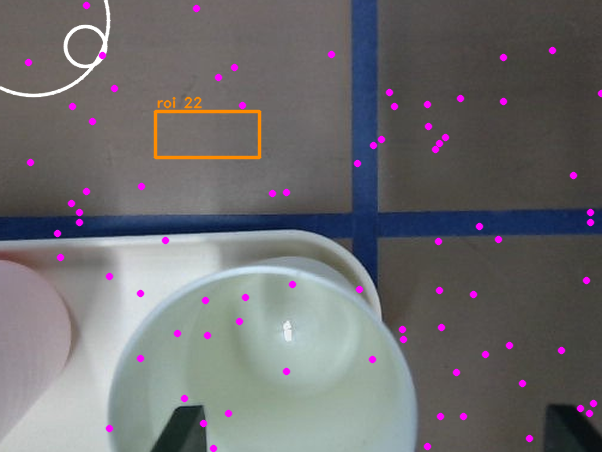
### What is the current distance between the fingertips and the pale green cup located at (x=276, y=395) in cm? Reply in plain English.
Distance from the fingertips to the pale green cup located at (x=276, y=395): 7.3 cm.

